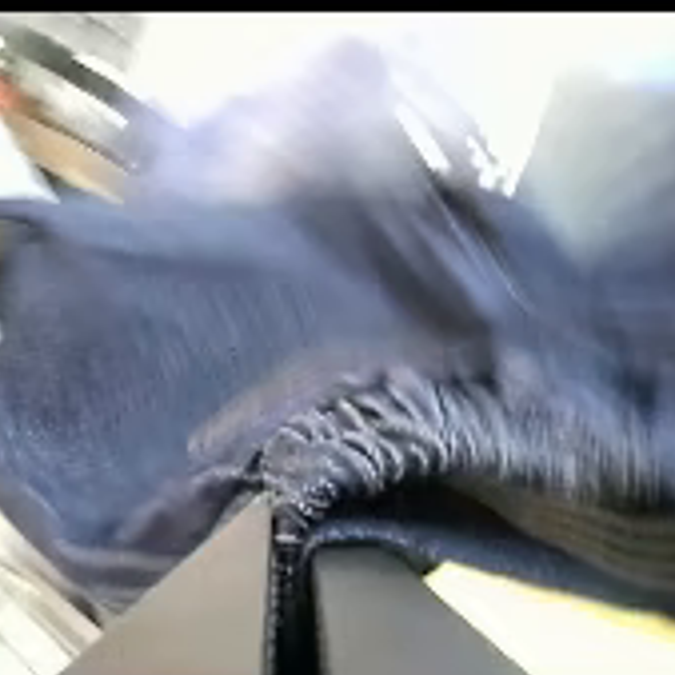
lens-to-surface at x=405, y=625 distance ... 11 centimetres
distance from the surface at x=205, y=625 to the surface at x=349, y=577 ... 2 centimetres
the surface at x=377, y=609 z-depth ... 11 centimetres
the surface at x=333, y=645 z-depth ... 11 centimetres
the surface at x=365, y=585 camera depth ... 12 centimetres
